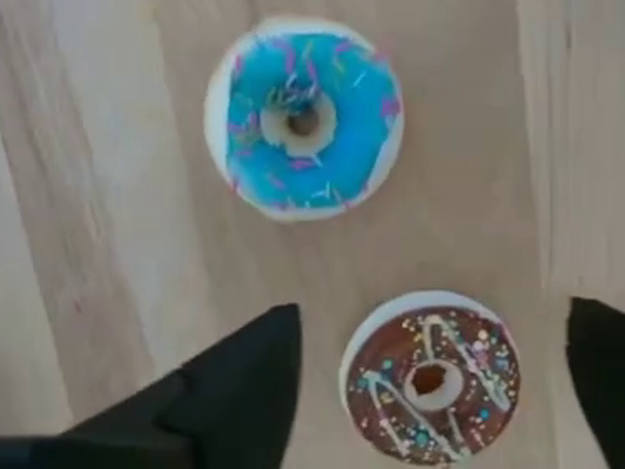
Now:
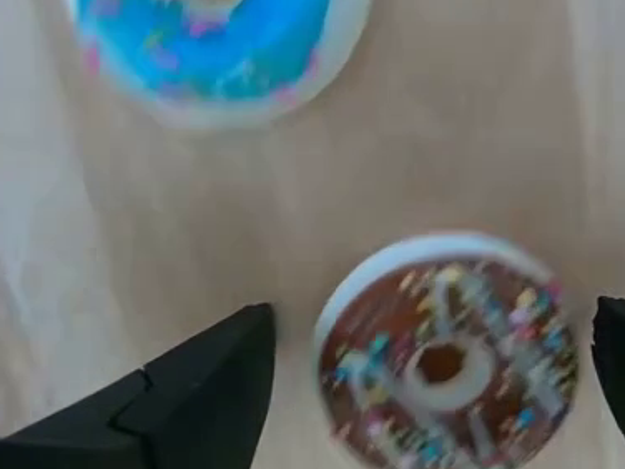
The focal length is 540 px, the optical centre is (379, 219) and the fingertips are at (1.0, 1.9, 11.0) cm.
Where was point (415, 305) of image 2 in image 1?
[412, 338]
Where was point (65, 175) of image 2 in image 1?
[188, 242]
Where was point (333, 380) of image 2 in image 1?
[357, 388]
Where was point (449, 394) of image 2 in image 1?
[434, 399]
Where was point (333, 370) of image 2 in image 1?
[357, 381]
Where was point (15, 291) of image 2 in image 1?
[145, 319]
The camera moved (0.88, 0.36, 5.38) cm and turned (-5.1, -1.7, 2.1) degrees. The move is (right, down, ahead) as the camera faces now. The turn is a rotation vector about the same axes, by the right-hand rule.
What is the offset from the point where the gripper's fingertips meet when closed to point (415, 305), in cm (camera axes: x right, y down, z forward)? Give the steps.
In image 1: (412, 338)
Lens distortion: small
Without the rotation = (412, 338) rotated by (5.1, 1.7, -2.1) degrees = (431, 287)
Parallax in y = 287 - 305 = -18 px
Pixels from centre = 287 - 219 = 68 px
Depth = (focal length · move down - pixels from centre · move ahead) / parallax = (540 · 0.36 - 68 · 5.38) / (-18) = (194.4 - 365.84) / (-18) = -171.44 / (-18) = 9.5 cm
Right of the camera = (x - centre x) · depth / focal length = (415 - 379) · 9.5 / 540 = 0.6 cm
Down from the camera = (y - centre y) · depth / focal length = (305 - 219) · 9.5 / 540 = 1.5 cm
Offset = (right, down, depth) - fingertips = (0.6, 1.5, 9.5) - (1.0, 1.9, 11.0) = (-0.4, -0.4, -1.5) cm
Is that point where the fingertips would close? yes
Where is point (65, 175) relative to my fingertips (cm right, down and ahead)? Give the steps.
In image 1: (188, 242)
Lens distortion: small
Without the rotation = (188, 242) rotated by (5.1, 1.7, -2.1) degrees = (206, 201)
Parallax in x = 206 - 65 = 141 px
Pixels from centre = 206 - 379 = -173 px
Depth = (focal length · move right - pixels from centre · move ahead) / parallax = (540 · 0.88 - (-173) · 5.38) / 141 = (475.2 - (-930.74)) / 141 = 1405.94 / 141 = 10.0 cm
Right of the camera = (x - centre x) · depth / focal length = (65 - 379) · 10.0 / 540 = -5.8 cm
Down from the camera = (y - centre y) · depth / focal length = (175 - 219) · 10.0 / 540 = -0.8 cm
Offset = (right, down, depth) - fingertips = (-5.8, -0.8, 10.0) - (1.0, 1.9, 11.0) = (-6.8, -2.7, -1.0) cm
Is that point where the fingertips would close? no
